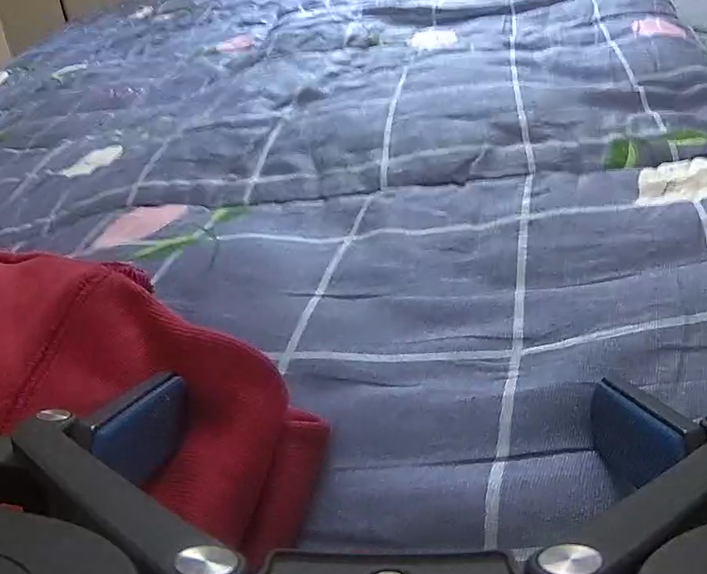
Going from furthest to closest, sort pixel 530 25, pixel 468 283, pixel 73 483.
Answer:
pixel 530 25
pixel 468 283
pixel 73 483

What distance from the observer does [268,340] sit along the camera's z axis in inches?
7.92

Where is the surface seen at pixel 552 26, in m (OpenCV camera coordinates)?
(0.146, -0.190, 0.410)

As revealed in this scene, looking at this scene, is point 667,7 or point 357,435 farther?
point 667,7

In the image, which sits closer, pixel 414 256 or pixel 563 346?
pixel 563 346

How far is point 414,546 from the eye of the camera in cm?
13.5

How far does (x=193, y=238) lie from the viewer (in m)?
0.264

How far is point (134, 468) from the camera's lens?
0.110 meters

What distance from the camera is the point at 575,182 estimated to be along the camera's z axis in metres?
0.241

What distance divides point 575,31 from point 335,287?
29.4 cm

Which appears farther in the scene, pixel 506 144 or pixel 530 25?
pixel 530 25

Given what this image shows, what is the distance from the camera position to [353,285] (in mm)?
217

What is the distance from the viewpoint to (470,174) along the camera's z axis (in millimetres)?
263

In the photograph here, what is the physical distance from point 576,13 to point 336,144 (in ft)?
0.816

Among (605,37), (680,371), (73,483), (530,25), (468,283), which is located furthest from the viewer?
(530,25)

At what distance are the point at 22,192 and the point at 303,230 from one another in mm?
256

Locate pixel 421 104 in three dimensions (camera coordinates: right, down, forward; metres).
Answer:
(0.037, -0.100, 0.330)

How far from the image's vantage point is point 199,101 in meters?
0.432

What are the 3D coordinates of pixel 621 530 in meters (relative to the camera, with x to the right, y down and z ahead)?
(0.030, 0.028, 0.062)

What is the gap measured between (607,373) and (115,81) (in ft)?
1.887

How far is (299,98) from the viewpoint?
1.245 feet

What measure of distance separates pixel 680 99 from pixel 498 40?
0.163 metres
